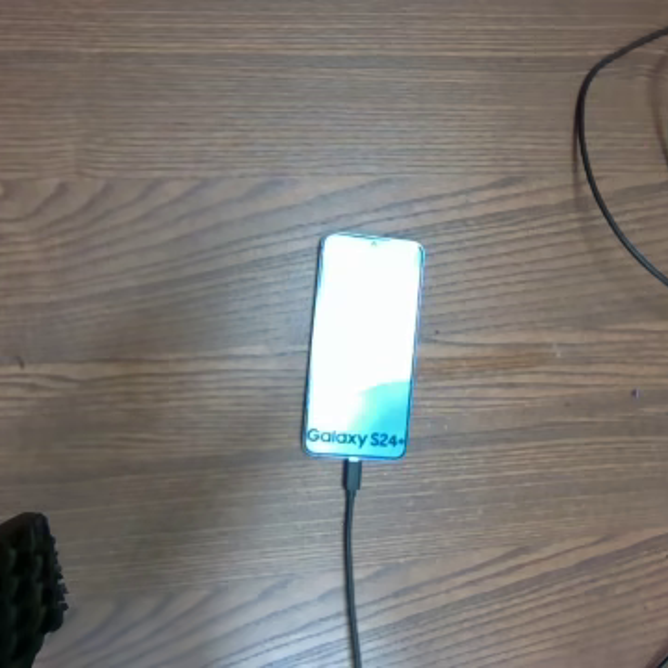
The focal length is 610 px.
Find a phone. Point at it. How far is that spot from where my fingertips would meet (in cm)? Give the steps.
Where the fingertips would meet: at (342, 548), depth ~ 9.5 cm
Phone: at (370, 266), depth ~ 43.5 cm
Forward = object depth - fingertip depth = 43.5 - 9.5 = 34.0 cm
Right of the fingertips ~ 1.6 cm
Down from the fingertips ~ -8.3 cm
Distance = sqrt(forward**2 + right**2 + down**2) = sqrt(34.0**2 + 1.6**2 + (-8.3)**2) = 35.0 cm
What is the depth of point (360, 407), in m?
0.43
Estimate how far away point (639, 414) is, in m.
0.48
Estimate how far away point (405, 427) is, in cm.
43.6
